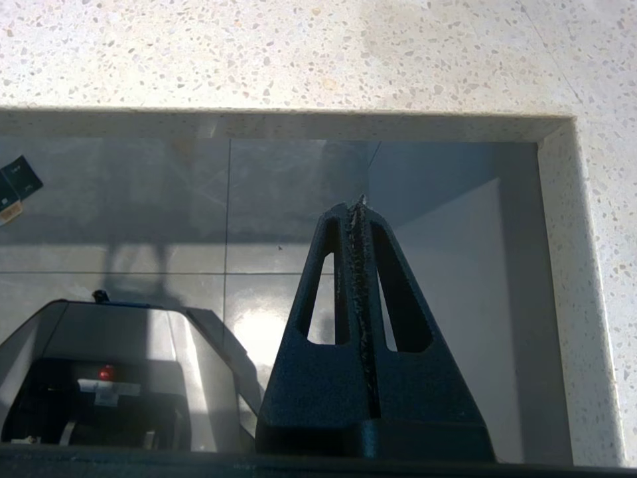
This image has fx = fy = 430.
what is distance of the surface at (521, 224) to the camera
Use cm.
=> Depth: 33.8 cm.
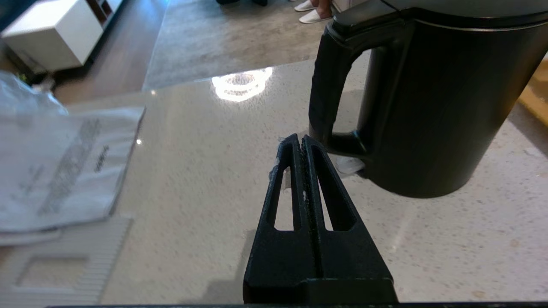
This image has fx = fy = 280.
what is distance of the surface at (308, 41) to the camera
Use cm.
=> Depth: 212.8 cm.
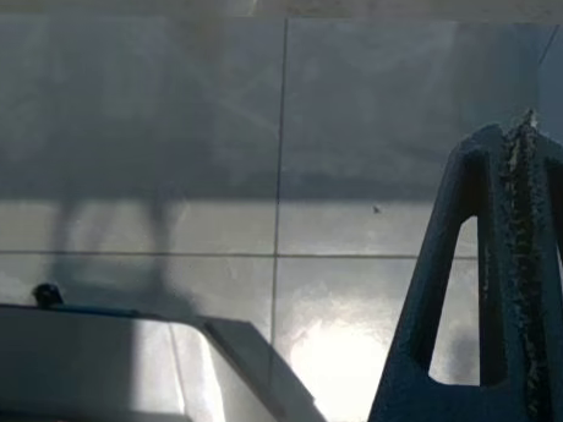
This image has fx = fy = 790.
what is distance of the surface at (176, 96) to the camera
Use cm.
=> Depth: 113.2 cm.
